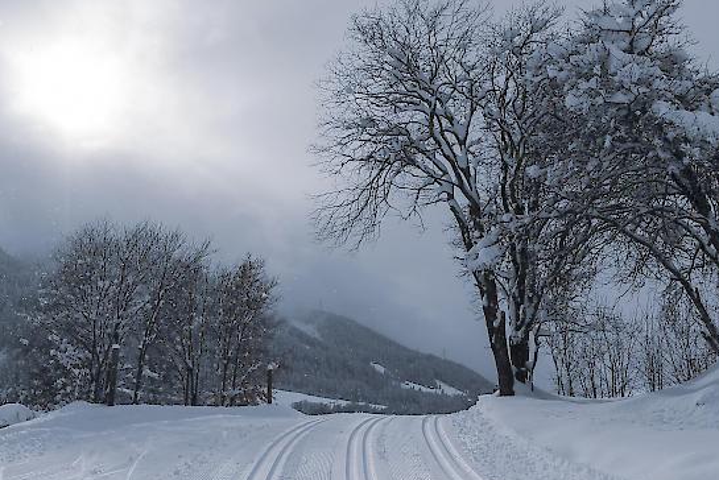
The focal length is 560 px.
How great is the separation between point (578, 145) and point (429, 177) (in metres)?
7.37

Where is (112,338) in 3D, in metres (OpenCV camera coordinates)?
(-14.28, 5.68, 32.01)

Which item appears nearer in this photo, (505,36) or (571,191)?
(571,191)

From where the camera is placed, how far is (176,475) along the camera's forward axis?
8.81m

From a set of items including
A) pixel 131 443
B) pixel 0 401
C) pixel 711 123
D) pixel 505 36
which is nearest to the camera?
pixel 711 123

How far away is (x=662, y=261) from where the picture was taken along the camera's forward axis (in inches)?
544

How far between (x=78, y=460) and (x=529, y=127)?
13227 mm

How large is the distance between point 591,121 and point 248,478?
30.8ft

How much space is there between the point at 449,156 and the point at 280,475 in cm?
1258

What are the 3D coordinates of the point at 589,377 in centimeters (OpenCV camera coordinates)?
(2248, 1351, 5577)

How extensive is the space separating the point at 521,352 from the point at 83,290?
2528cm

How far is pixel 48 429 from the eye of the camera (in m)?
14.4

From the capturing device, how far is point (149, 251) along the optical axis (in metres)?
34.5

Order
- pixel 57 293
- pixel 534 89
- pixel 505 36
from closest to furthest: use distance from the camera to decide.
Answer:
pixel 534 89 < pixel 505 36 < pixel 57 293

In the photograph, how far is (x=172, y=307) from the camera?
1469 inches

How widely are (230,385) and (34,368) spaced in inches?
539

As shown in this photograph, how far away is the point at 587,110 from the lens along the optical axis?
11.4 metres

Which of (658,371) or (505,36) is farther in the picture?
(658,371)

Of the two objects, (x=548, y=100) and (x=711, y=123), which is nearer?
(x=711, y=123)

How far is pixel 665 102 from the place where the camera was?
11.0 meters

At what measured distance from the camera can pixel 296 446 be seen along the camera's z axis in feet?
39.5

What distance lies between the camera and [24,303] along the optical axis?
44.7 meters

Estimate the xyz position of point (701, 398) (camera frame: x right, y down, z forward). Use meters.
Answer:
(6.31, 2.94, 10.58)
